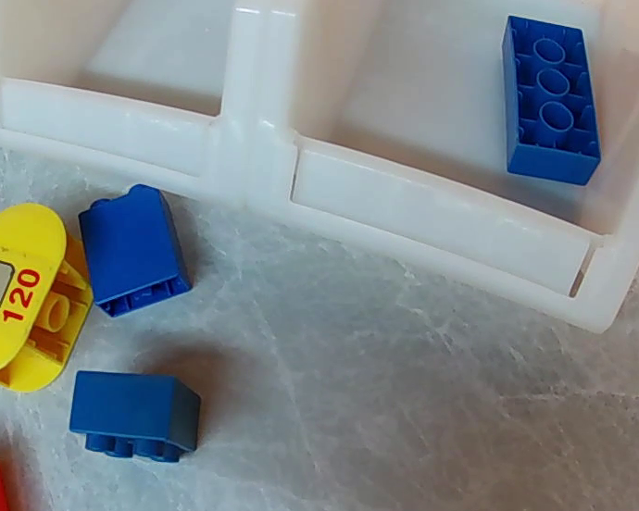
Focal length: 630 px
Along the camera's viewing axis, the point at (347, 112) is 9.3 inches out.
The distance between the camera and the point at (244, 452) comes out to 7.6 inches.
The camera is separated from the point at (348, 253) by 8.6 inches.
